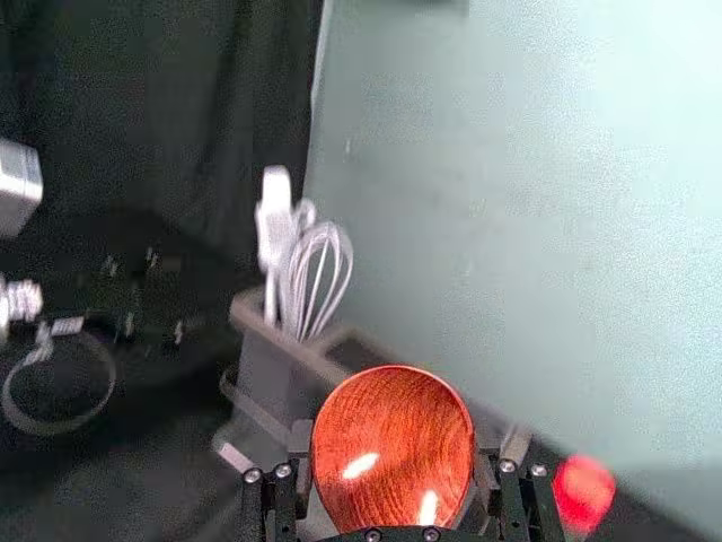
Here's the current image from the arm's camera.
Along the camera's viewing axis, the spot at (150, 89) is 75 centimeters out.
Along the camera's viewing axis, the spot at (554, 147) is 71 centimeters out.
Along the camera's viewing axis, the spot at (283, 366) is 35 centimeters out.
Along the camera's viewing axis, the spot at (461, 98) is 77 centimeters out.
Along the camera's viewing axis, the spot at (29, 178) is 27 centimeters out.
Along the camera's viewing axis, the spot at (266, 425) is 37 centimeters out.
